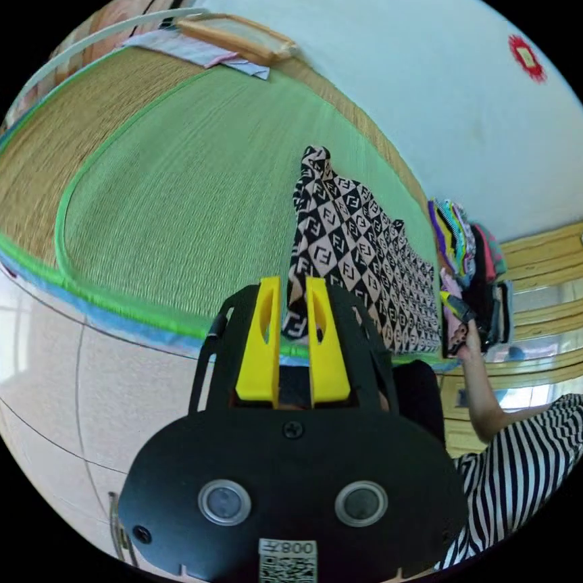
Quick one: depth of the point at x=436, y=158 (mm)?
811
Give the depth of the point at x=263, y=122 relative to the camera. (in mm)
327
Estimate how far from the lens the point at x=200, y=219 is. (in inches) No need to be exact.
10
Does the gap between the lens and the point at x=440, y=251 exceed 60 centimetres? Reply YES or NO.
YES
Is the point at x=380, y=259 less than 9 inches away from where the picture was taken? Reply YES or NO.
NO
